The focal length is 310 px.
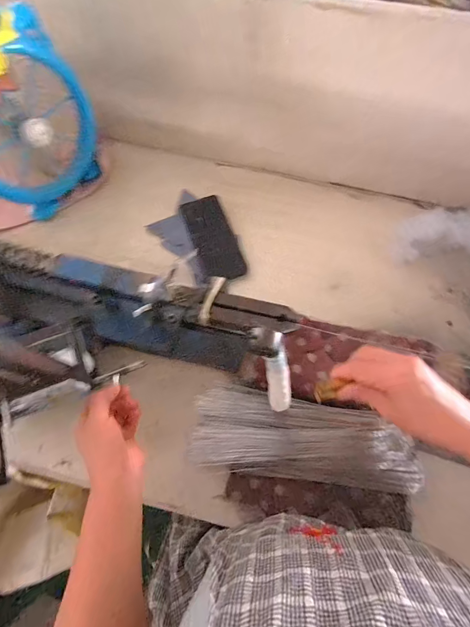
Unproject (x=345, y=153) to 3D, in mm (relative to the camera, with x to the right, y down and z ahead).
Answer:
(205, -297, 577)

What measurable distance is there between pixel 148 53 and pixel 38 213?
0.324m

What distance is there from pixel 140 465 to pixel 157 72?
597mm

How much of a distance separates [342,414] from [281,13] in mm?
545

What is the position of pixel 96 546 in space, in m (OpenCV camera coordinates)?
(-0.132, 0.222, 0.298)

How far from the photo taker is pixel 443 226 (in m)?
0.546

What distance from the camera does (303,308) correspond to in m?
0.546

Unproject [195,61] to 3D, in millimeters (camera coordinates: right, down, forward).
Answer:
(-63, -400, 493)

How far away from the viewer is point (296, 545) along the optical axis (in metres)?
0.271

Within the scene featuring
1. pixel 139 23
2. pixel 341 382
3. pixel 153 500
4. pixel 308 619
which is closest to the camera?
pixel 308 619

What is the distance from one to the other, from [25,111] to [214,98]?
0.995 feet

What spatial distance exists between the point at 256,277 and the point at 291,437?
0.883ft

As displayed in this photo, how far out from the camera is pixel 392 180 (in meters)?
0.607

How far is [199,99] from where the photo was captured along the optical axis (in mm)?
532

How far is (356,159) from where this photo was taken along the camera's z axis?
58.7 centimetres

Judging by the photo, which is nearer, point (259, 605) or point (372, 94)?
point (259, 605)

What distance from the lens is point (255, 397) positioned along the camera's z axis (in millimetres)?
446

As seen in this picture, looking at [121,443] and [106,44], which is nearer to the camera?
[121,443]

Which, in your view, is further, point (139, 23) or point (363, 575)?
point (139, 23)

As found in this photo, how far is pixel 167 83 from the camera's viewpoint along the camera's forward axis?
0.525 metres

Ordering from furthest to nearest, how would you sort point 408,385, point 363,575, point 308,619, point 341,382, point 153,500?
point 153,500
point 341,382
point 408,385
point 363,575
point 308,619

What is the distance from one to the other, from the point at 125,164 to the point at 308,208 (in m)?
0.367

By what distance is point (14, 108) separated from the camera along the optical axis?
1.577 ft
